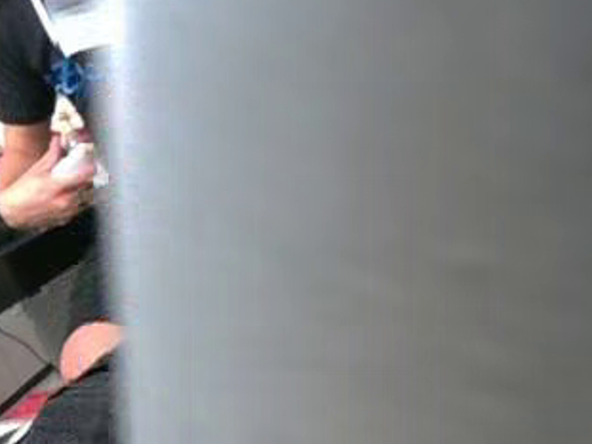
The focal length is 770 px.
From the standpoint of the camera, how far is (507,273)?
4.0cm

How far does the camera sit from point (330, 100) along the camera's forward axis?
0.039 metres

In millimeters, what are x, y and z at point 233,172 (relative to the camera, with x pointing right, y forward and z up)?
(-3, 43, 3)

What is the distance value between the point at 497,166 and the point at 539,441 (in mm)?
16

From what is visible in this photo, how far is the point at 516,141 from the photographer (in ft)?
0.125

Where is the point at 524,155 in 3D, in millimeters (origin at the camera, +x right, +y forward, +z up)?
(11, 38, 3)

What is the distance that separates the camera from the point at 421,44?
3.8 cm

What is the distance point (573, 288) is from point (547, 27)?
13 millimetres

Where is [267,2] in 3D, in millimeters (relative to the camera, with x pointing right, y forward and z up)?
(-1, 39, 11)

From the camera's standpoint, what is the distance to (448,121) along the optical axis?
38mm

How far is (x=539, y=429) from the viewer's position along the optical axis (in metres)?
0.042

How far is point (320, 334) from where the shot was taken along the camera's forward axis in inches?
1.70

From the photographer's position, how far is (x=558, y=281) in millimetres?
39

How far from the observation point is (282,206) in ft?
0.137
